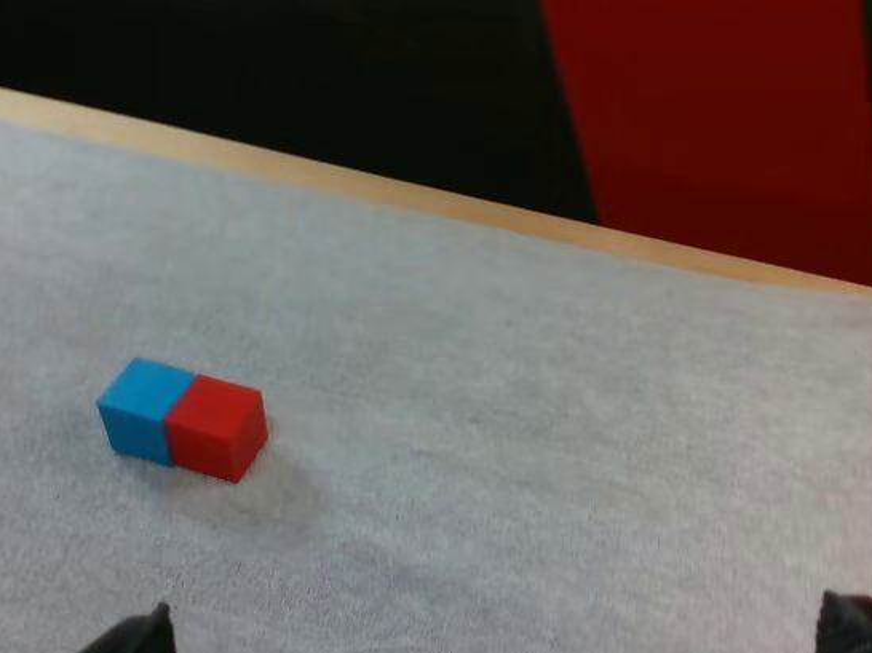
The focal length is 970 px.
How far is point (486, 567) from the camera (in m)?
0.502
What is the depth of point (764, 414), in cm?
58.2
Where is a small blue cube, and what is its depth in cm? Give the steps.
Location: (136, 403)
Edge pixels: (129, 453), (153, 361)
Size in the image = √((153 - 129)² + (453 - 361)²) = 95 px
True size ≈ 5.3 cm
Distance from the camera = focal length · true size / size in the image = 970 · 5.3 / 95 = 54.1 cm
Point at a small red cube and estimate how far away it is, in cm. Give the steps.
Location: (218, 431)
Edge pixels: (168, 413), (266, 442)
Size in the image = √((266 - 168)² + (442 - 413)²) = 102 px
True size ≈ 5.8 cm
Distance from the camera = focal length · true size / size in the image = 970 · 5.8 / 102 = 55.2 cm
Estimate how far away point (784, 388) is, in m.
0.598
